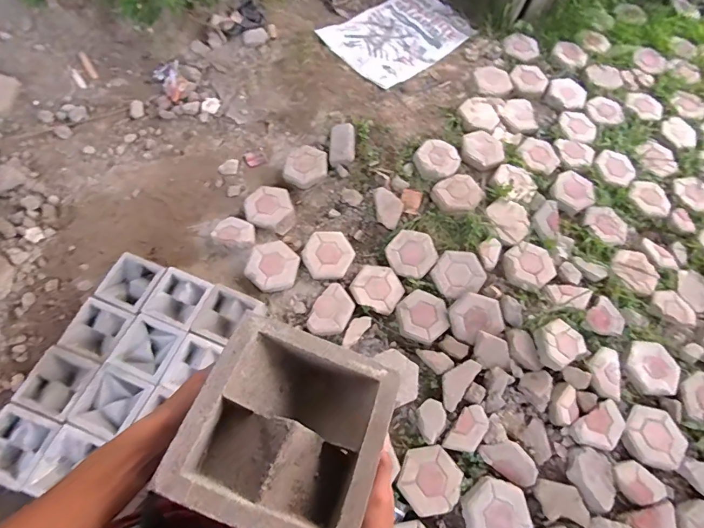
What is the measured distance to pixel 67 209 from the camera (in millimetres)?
1707

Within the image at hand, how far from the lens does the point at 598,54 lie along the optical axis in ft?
7.52

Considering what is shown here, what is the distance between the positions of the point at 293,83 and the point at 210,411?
2.02m

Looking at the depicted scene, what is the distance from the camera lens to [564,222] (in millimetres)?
1803

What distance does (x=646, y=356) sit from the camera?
1551 millimetres

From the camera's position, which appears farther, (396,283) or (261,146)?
(261,146)

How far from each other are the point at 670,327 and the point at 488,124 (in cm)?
120.2

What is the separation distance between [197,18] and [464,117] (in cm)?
155.6

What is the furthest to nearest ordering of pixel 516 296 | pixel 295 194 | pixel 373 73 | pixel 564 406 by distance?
pixel 373 73
pixel 295 194
pixel 516 296
pixel 564 406

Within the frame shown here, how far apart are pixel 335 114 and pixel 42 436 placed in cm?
174.0

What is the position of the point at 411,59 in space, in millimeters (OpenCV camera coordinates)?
(330, -1145, 2214)

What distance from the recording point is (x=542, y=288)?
1.61 m

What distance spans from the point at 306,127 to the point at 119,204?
937 mm

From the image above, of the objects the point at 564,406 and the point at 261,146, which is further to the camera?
the point at 261,146

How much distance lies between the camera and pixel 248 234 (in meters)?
1.66

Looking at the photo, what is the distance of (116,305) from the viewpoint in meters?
1.46

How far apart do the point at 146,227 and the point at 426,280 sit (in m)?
1.24

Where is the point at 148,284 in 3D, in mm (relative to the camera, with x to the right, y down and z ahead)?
(-777, 77, 1514)

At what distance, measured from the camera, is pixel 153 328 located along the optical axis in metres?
1.44

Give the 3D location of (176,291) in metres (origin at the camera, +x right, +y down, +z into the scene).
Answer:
(-0.672, 0.105, 1.520)

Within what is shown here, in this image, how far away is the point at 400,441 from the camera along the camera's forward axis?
4.558 feet

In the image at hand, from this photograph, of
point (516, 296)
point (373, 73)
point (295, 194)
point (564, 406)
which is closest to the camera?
point (564, 406)

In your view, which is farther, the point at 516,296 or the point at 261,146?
the point at 261,146
